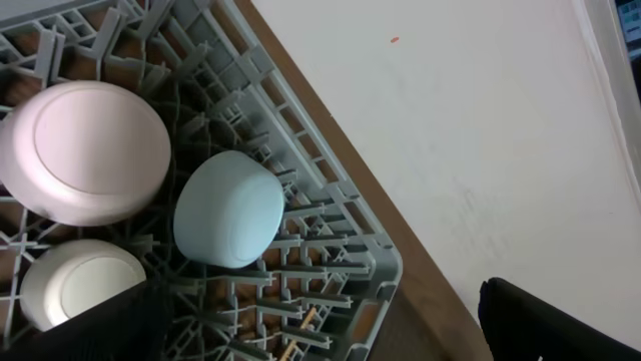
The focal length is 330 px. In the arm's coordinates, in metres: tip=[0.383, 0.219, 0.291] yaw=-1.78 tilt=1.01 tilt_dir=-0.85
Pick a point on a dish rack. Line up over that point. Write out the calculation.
Dish rack: at (174, 49)
Where the gripper would land: (103, 280)
Gap right in the picture ≈ 0.027 m
Gap up in the picture ≈ 0.261 m
Picture right, in the arm's axes = (cos(yaw), sin(yaw)) = (cos(-1.78), sin(-1.78)) = (-0.208, -0.978)
Picture up, in the arm's axes = (-sin(yaw), cos(yaw)) = (0.978, -0.208)
Move = gap right × picture right + gap up × picture up = 0.027 × (-0.208, -0.978) + 0.261 × (0.978, -0.208) = (0.250, -0.081) m
New position = tip + move = (0.383, 0.219) + (0.250, -0.081) = (0.633, 0.138) m
Length of the move = √(0.250² + (-0.081)²) = 0.263 m
Lined up before moving (within 0.02 m)? 0.263 ≥ 0.02, so no
